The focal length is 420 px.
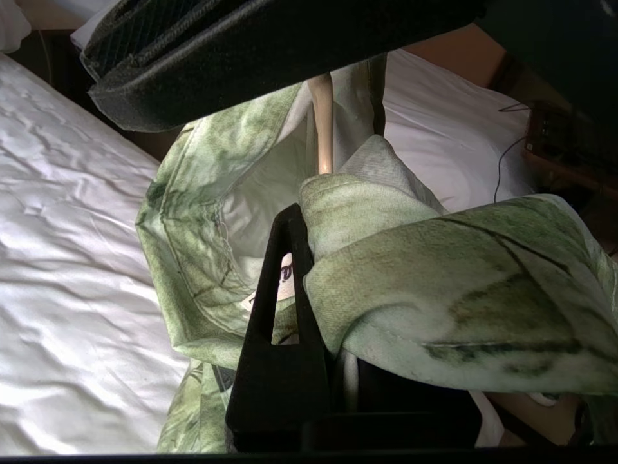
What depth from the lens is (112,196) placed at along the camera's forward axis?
632mm

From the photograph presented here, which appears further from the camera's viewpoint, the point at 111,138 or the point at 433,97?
the point at 433,97

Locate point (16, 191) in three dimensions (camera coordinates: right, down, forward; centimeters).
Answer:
(-43.5, -6.0, 58.1)

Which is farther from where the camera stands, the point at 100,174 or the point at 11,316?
the point at 100,174

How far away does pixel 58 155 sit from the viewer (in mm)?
675

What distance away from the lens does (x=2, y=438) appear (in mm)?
341

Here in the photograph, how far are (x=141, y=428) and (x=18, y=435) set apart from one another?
0.349 ft

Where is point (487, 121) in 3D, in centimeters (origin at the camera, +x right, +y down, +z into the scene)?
(56.0, -34.9, 134.3)

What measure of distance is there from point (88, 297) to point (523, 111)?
5.132ft

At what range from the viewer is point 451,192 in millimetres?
1092

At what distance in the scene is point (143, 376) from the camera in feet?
1.381

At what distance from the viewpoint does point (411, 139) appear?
1.145m

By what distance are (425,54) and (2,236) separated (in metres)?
2.070

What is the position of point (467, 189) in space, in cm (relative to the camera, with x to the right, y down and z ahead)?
(40.1, -10.8, 108.1)

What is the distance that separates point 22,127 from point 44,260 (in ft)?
1.174

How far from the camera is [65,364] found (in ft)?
1.347

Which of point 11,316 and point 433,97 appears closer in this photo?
point 11,316

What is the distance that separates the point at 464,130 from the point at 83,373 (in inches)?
44.57

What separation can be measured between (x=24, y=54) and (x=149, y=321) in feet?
4.425

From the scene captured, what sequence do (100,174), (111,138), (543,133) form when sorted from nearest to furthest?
(100,174)
(111,138)
(543,133)

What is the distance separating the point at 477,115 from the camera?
137.6cm

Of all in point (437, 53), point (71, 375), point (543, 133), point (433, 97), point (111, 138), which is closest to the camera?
point (71, 375)

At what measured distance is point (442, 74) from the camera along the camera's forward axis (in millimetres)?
1836
